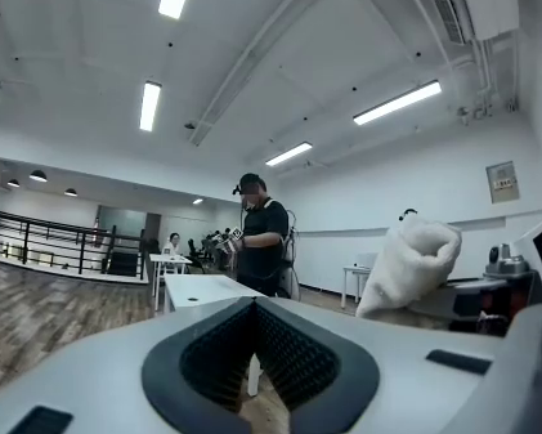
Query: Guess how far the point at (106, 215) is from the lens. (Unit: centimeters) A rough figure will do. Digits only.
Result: 455
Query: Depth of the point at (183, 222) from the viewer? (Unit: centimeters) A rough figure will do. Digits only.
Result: 576
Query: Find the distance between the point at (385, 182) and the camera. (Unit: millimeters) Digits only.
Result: 3536
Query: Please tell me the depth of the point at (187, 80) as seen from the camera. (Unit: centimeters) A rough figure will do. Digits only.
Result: 257
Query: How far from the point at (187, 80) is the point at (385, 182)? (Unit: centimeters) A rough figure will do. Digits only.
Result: 403
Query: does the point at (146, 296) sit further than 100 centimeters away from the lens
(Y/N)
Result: Y
